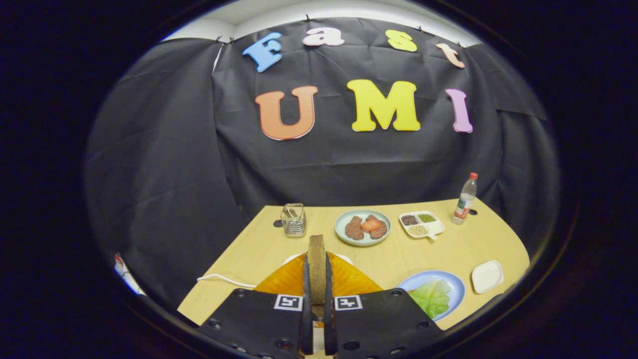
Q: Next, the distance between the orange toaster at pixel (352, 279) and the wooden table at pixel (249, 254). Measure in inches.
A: Approx. 19.3 inches.
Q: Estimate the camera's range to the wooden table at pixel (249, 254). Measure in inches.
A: Approx. 17.5 inches.
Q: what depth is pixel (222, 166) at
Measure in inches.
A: Approx. 30.1 inches.
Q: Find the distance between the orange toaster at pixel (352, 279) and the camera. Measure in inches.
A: Approx. 3.3 inches.
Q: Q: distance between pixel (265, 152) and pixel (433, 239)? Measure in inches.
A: Approx. 33.5 inches.
